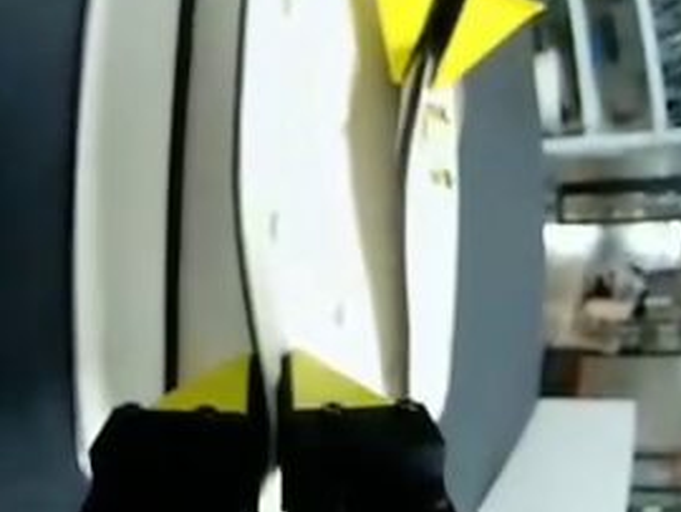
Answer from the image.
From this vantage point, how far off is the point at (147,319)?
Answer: approximately 0.13 m
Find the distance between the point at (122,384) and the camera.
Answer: approximately 0.13 m
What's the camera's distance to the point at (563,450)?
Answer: approximately 0.57 m
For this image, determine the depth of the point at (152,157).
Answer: approximately 0.13 m
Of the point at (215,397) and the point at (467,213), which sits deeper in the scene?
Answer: the point at (467,213)
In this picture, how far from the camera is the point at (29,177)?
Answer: approximately 0.11 m
